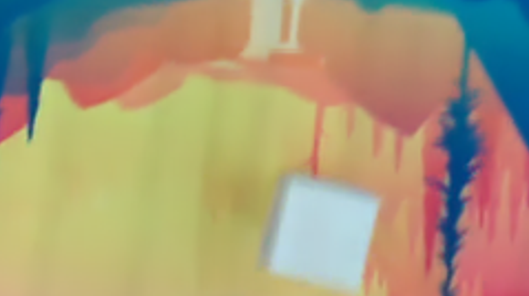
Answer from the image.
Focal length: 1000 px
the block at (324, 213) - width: 33 mm
